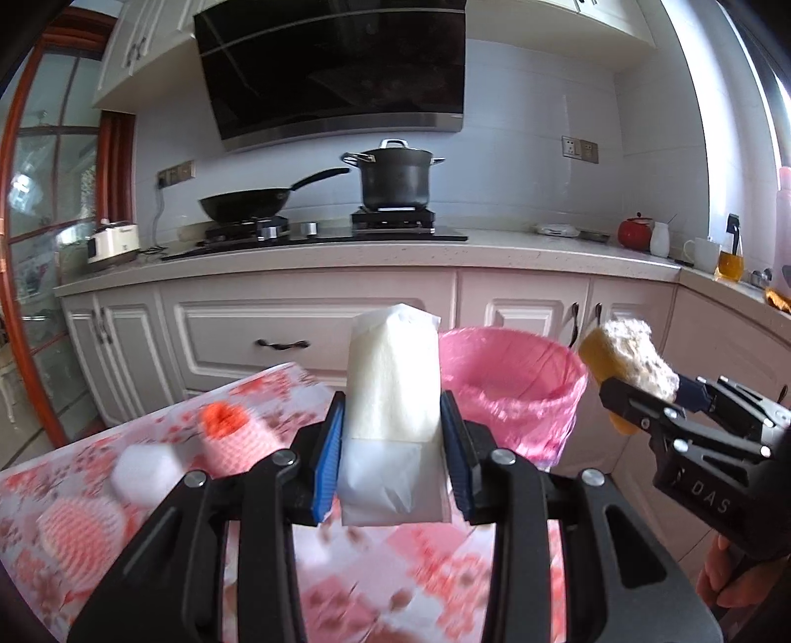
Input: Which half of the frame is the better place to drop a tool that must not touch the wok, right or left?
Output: right
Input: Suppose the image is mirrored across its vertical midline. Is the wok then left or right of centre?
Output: right
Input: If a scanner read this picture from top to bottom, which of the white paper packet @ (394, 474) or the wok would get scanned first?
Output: the wok
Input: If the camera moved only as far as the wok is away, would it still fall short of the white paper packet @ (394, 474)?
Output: no
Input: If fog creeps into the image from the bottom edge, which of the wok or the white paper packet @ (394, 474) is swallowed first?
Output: the white paper packet
